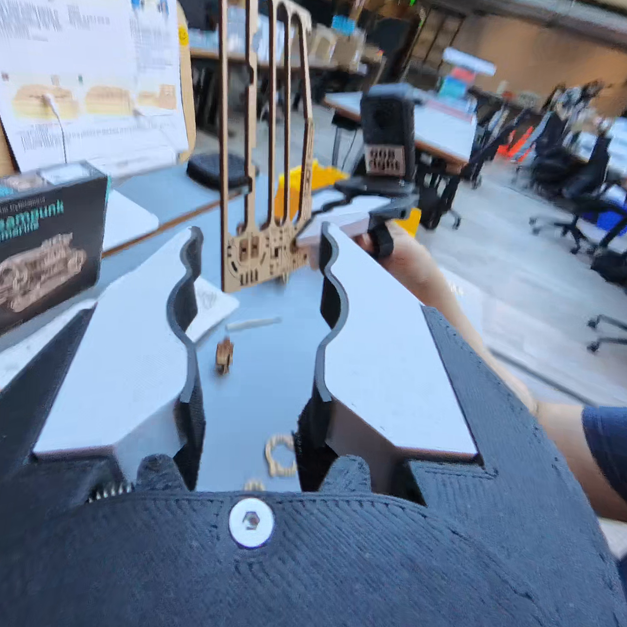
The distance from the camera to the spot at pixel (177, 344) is 8.1 cm.
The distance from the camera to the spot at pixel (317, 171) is 86.8 cm.
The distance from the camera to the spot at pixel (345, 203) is 31.7 cm.
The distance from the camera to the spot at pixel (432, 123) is 239.5 cm.
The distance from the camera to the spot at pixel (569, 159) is 525.7 cm.
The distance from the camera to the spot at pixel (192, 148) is 57.9 cm.
